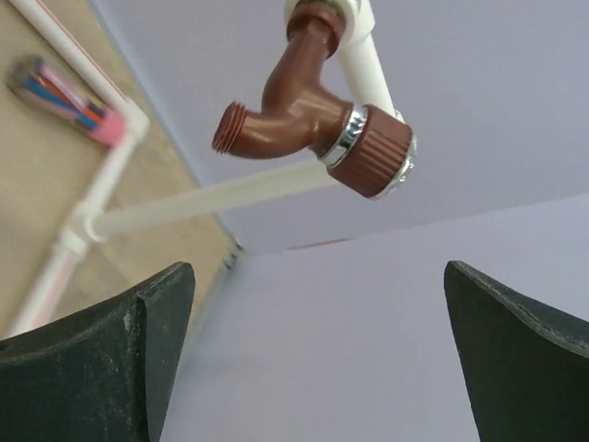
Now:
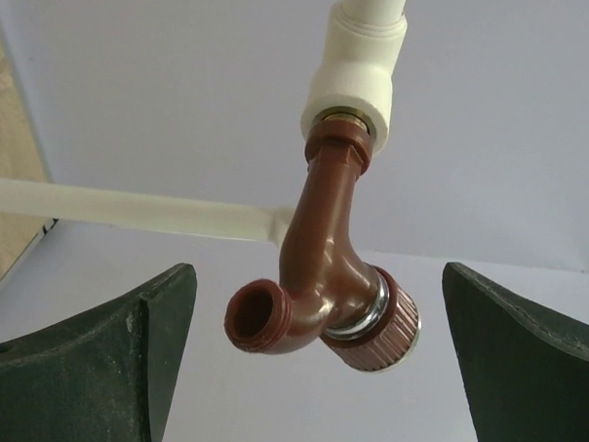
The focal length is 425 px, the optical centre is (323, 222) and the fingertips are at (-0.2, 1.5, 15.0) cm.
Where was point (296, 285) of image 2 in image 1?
[272, 112]
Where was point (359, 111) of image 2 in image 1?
out of view
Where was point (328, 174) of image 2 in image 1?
[299, 42]
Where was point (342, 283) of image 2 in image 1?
[317, 112]
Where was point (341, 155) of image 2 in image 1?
[307, 28]
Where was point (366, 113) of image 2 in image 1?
out of view
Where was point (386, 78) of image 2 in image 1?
out of view
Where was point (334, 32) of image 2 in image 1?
out of view
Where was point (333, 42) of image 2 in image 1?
out of view
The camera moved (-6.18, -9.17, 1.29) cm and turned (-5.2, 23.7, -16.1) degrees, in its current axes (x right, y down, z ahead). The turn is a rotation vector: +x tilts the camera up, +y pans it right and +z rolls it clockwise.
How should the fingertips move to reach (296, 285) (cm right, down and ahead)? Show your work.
In image 1: (272, 112)
Lens distortion: small
Corrected for the turn = (272, 112) rotated by (5.2, -23.7, 16.1) degrees = (117, 13)
Parallax in y = 13 - 285 = -272 px
Pixels from centre = 13 - 222 = -209 px
Depth = (focal length · move down - pixels from centre · move ahead) / parallax = (425 · (-9.17) - (-209) · 1.29) / (-272) = (-3897.25 - (-269.61)) / (-272) = -3627.64 / (-272) = 13.3 cm
Right of the camera = (x - centre x) · depth / focal length = (296 - 323) · 13.3 / 425 = -0.8 cm
Down from the camera = (y - centre y) · depth / focal length = (285 - 222) · 13.3 / 425 = 2.0 cm
Offset = (right, down, depth) - fingertips = (-0.8, 2.0, 13.3) - (-0.2, 1.5, 15.0) = (-0.6, 0.5, -1.7) cm
Between the fingers? maybe
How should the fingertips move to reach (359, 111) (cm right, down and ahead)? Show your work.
In image 1: out of view, so can't triangulate
Estimated depth ≈ 17.1 cm
Right of the camera = (x - centre x) · depth / focal length = (359 - 323) · 17.1 / 425 = 1.4 cm
Down from the camera = (y - centre y) · depth / focal length = (111 - 222) · 17.1 / 425 = -4.5 cm
Offset = (right, down, depth) - fingertips = (1.4, -4.5, 17.1) - (-0.2, 1.5, 15.0) = (1.6, -6.0, 2.1) cm
Between the fingers? no
